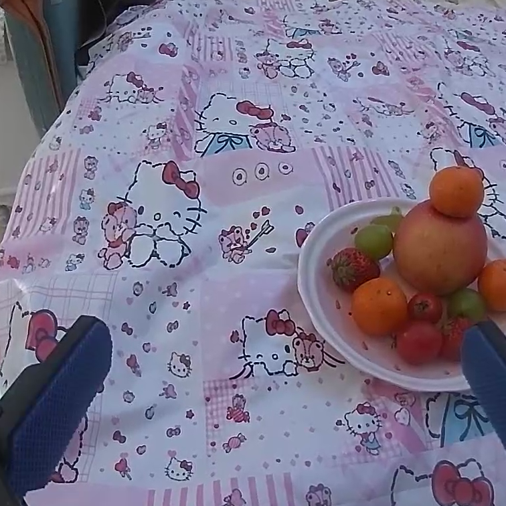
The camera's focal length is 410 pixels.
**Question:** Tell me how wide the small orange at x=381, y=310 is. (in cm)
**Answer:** I'd say 4.1 centimeters.

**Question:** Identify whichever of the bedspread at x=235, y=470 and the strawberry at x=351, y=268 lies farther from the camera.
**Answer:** The strawberry is the farther one.

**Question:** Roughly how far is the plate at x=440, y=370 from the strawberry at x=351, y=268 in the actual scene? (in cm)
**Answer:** About 10.5 centimeters.

